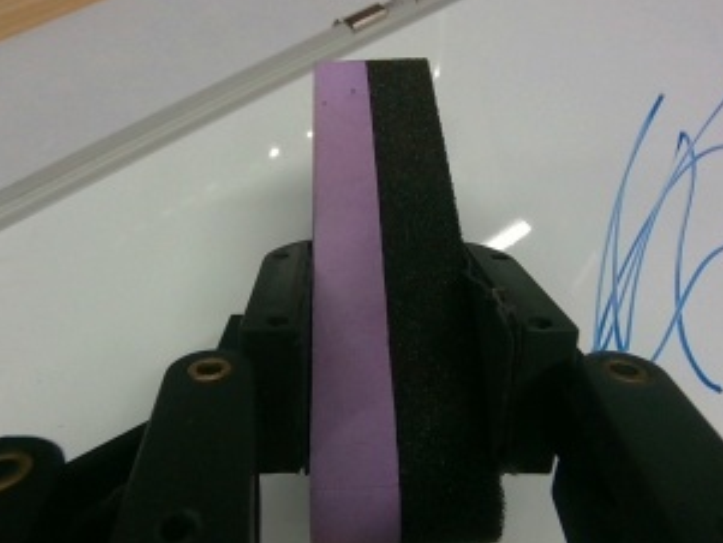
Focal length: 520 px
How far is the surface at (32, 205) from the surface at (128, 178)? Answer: 3.5 cm
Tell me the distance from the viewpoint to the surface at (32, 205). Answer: 17.8 cm
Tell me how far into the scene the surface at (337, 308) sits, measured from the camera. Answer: 9.0 cm
